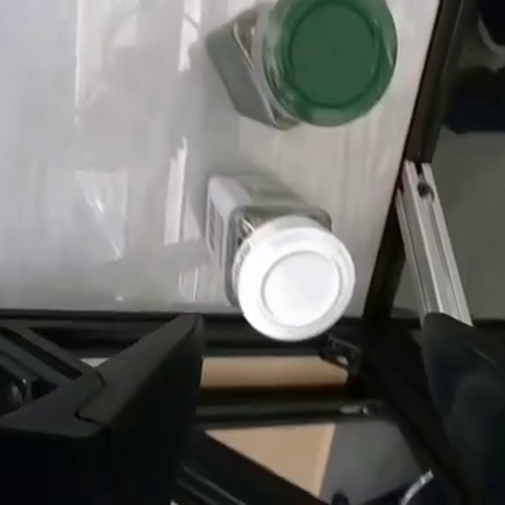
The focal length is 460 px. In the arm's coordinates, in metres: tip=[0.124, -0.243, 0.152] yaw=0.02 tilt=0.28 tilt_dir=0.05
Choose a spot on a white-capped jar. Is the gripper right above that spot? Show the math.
White-capped jar: pixel (281, 257)
Going straight down, the gripper lands at: (261, 260)
Error right in the image: about 0.007 m
Error up in the image: about 0.001 m
Image right, in the arm's axes = (cos(yaw), sin(yaw)) = (cos(0.02), sin(0.02)) = (1.000, 0.020)
Image up, in the arm's axes = (-sin(yaw), cos(yaw)) = (-0.020, 1.000)
Move = error right * image right + error up * image up = 0.007 * (1.000, 0.020) + 0.001 * (-0.020, 1.000) = (0.007, 0.001) m
Goal = tip + move = (0.124, -0.243) + (0.007, 0.001) = (0.131, -0.242) m
Distance to move = sqrt(0.007^2 + 0.001^2) = 0.007 m
Lined up (within 0.02 m)? 0.007 < 0.02, so yes
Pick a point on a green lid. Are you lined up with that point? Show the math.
Green lid: pixel (331, 42)
Going straight down, the gripper lands at: (261, 260)
Error right in the image: about 0.022 m
Error up in the image: about 0.070 m
Image right, in the arm's axes = (cos(yaw), sin(yaw)) = (cos(0.02), sin(0.02)) = (1.000, 0.020)
Image up, in the arm's axes = (-sin(yaw), cos(yaw)) = (-0.020, 1.000)
Move = error right * image right + error up * image up = 0.022 * (1.000, 0.020) + 0.070 * (-0.020, 1.000) = (0.021, 0.070) m
Goal = tip + move = (0.124, -0.243) + (0.021, 0.070) = (0.145, -0.173) m
Distance to move = sqrt(0.021^2 + 0.070^2) = 0.073 m
Lined up (within 0.02 m)? 0.073 >= 0.02, so no
